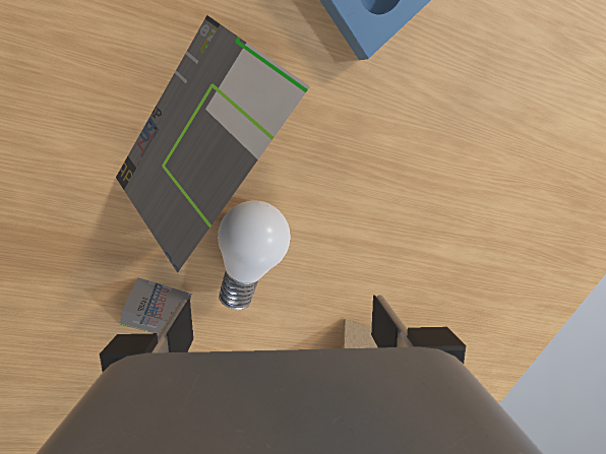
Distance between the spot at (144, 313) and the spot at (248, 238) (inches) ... 3.9 inches
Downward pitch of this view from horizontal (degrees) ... 62°
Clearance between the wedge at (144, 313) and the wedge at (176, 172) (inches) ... 2.5 inches
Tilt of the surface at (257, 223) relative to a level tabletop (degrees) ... 47°
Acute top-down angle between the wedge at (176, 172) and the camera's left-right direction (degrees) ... 51°
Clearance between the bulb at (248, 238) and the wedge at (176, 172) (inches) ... 0.5 inches
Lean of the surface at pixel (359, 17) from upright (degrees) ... 90°
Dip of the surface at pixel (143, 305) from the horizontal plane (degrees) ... 90°
